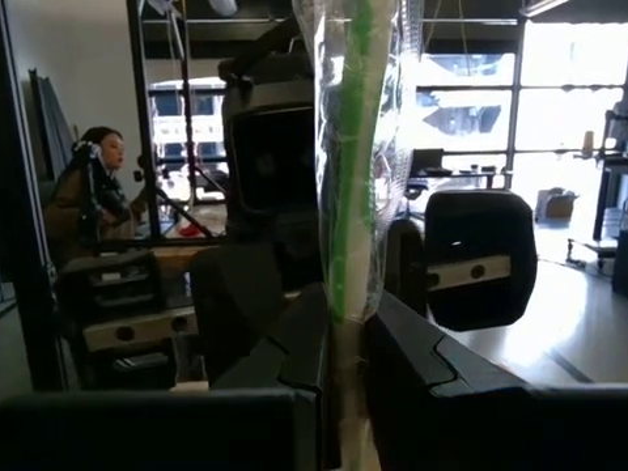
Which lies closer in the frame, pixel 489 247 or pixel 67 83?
pixel 489 247

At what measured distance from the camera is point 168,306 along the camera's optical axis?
0.547ft

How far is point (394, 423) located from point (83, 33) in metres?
4.164

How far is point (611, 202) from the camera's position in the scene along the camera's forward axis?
12.421 feet

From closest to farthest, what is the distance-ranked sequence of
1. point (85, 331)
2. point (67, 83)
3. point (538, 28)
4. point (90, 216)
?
point (85, 331), point (90, 216), point (67, 83), point (538, 28)

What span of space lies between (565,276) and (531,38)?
2.393 meters

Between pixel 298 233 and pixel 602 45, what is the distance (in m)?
5.272

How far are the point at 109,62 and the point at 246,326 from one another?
395.1 centimetres

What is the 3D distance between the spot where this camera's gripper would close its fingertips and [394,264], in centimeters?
4.7

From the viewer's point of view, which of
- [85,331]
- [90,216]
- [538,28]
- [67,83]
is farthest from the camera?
[538,28]

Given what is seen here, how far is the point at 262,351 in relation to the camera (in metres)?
0.070

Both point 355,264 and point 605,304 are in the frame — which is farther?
point 605,304

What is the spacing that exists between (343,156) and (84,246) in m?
1.903

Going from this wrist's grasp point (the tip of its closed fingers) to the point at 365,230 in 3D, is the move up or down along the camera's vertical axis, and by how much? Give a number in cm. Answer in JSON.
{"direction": "up", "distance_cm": 1.9}

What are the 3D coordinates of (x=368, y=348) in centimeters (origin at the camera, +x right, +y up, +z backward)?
(1.1, -2.4, -9.0)

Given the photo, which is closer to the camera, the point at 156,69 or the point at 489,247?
the point at 489,247

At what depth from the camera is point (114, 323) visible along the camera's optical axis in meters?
0.162

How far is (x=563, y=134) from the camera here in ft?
14.264

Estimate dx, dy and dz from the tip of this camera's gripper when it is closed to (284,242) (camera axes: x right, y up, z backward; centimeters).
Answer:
(-2.2, 1.5, -6.8)

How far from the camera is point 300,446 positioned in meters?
0.036

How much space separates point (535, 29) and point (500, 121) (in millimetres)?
930

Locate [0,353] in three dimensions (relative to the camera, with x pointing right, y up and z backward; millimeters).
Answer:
(-1831, -693, -2457)

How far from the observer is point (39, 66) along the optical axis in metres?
3.442

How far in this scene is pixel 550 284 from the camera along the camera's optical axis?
344.6 centimetres

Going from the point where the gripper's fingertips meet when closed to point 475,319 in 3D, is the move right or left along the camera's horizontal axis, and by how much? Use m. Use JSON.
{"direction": "right", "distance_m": 0.059}

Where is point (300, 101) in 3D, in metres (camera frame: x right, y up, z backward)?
(-0.006, 0.054, -0.171)

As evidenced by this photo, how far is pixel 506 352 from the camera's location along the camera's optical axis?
8.112 feet
